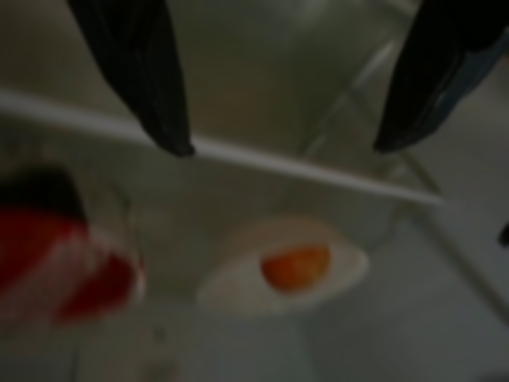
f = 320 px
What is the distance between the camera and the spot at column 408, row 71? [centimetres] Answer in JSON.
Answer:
{"result_cm": 8.6}
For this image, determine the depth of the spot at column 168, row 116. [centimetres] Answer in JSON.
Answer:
{"result_cm": 8.5}
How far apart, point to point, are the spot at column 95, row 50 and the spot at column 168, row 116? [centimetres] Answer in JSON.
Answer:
{"result_cm": 2.3}
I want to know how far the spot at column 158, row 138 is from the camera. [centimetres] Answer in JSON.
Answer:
{"result_cm": 9.2}
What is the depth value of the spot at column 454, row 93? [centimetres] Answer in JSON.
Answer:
{"result_cm": 7.4}
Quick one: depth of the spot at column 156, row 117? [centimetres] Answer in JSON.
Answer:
{"result_cm": 8.3}
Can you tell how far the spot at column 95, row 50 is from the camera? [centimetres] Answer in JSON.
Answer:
{"result_cm": 6.7}
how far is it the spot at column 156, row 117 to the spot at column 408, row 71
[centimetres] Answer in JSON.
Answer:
{"result_cm": 7.0}
